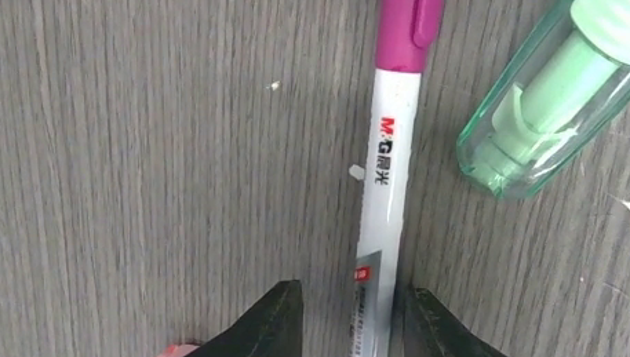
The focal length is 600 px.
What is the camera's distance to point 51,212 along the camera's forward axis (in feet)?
0.598

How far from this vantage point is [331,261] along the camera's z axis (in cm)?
15.4

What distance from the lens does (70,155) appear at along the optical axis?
0.571 feet

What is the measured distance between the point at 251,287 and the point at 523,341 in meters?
0.074

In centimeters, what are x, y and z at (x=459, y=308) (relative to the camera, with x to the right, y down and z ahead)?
(3.7, 3.3, 14.5)

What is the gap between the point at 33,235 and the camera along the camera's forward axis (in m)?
0.187

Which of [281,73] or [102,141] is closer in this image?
[281,73]

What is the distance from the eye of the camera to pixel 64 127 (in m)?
0.172

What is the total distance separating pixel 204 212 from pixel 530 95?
9.0 centimetres

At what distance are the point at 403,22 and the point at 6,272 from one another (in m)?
0.151

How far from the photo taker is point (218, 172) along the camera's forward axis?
0.159m

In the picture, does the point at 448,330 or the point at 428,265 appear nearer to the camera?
the point at 448,330

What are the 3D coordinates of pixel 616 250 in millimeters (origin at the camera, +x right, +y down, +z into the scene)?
(68, 16, 129)

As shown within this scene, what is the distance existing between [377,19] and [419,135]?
2.8 centimetres

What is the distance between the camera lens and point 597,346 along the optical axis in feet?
0.445

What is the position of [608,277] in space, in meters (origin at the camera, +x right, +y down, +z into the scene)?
(0.068, 0.023, 0.131)

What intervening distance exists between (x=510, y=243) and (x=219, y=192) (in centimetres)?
7.6

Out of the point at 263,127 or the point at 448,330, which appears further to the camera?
the point at 263,127

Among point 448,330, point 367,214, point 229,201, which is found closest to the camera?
point 448,330

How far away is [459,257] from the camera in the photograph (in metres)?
0.142

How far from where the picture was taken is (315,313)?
0.526 ft

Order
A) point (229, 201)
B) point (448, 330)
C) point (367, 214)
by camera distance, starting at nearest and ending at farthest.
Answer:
point (448, 330) → point (367, 214) → point (229, 201)
